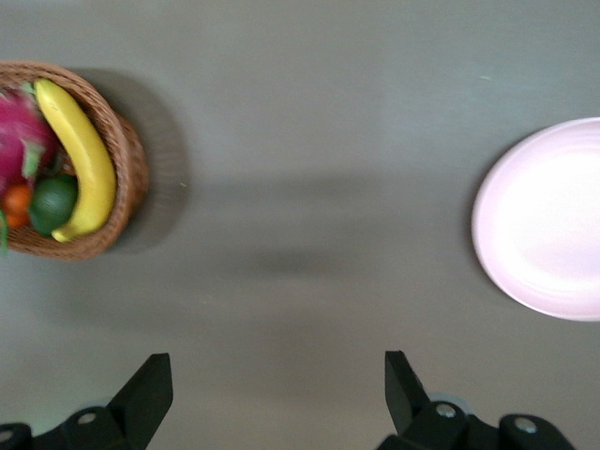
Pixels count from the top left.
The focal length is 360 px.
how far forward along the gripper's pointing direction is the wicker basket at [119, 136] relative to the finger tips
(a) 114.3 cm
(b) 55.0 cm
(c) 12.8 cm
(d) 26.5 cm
d
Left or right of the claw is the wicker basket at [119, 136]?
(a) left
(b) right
a
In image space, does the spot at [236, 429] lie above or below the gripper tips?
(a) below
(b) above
a
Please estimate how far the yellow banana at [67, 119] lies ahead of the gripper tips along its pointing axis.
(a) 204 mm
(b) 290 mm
b
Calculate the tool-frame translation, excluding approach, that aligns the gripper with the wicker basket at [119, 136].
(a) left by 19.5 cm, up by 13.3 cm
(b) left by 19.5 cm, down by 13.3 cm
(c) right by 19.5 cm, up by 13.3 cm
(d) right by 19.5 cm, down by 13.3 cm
a
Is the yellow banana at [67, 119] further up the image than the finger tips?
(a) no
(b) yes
b
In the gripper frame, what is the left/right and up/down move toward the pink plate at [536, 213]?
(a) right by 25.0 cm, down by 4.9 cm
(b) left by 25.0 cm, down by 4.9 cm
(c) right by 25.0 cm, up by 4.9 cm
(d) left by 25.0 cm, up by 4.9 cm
c
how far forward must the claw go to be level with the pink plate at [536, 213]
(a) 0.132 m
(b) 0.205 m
b
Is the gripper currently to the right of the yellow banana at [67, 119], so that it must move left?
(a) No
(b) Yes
b
